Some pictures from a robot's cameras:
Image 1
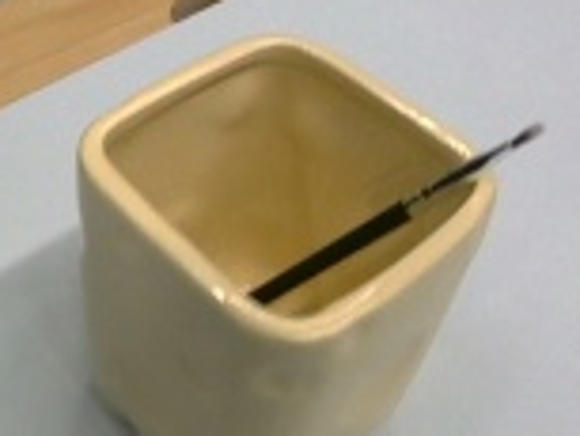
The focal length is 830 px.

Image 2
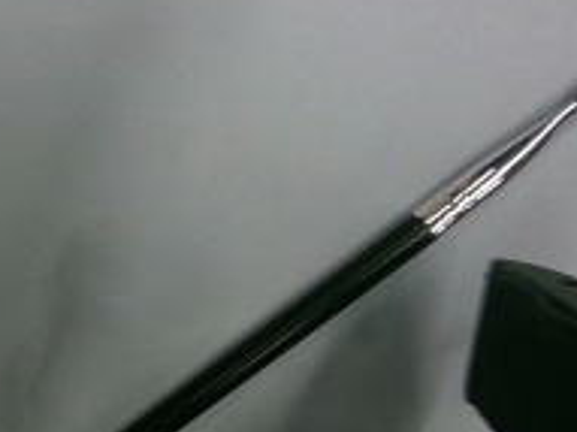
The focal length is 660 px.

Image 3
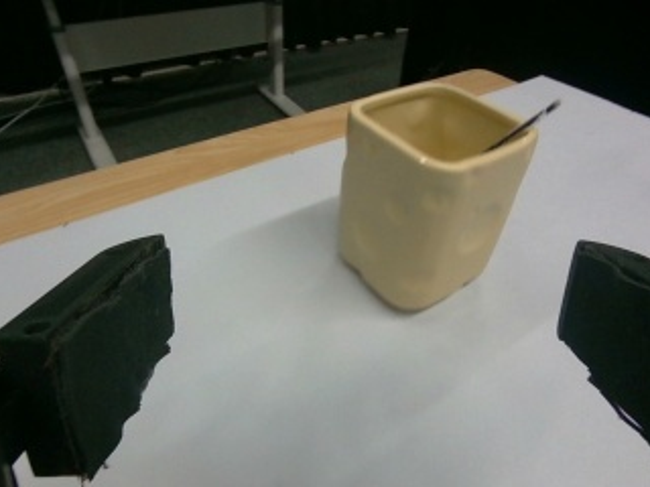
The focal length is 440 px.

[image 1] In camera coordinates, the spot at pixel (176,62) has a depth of 391 millimetres.
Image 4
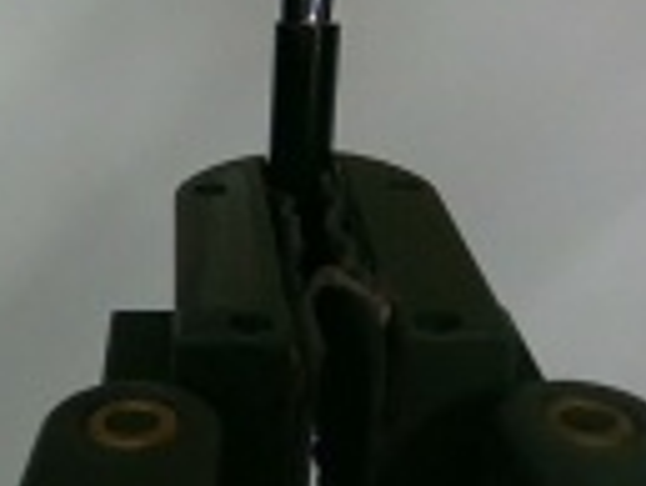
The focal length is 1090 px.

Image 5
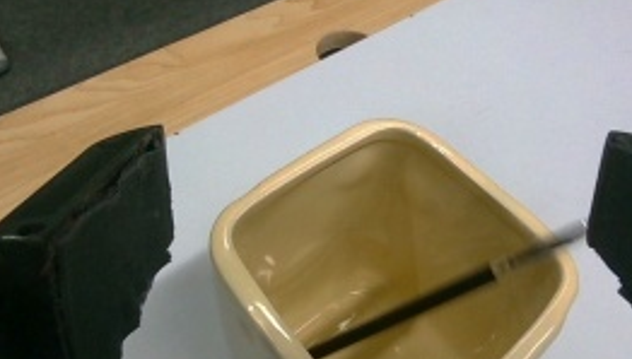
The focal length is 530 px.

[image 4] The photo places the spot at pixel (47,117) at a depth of 224 millimetres.
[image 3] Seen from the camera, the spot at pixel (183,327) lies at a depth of 265 millimetres.
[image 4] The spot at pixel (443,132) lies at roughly 219 millimetres from the camera.
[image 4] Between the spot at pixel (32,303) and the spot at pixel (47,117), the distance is 39 millimetres.
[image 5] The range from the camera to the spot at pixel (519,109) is 333 millimetres.
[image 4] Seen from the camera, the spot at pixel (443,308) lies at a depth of 85 millimetres.
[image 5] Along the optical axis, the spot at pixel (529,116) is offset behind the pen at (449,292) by 157 millimetres.
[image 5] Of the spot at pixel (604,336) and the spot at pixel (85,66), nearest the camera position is the spot at pixel (604,336).
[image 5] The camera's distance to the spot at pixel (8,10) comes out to 1358 millimetres.
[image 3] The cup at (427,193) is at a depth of 214 millimetres.
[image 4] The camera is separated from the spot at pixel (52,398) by 212 millimetres.
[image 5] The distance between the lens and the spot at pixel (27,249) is 65 millimetres.
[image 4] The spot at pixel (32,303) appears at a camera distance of 216 millimetres.
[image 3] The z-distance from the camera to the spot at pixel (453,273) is 266 millimetres.
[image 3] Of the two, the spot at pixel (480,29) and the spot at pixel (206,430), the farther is the spot at pixel (480,29).
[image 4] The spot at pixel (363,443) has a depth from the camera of 84 millimetres.
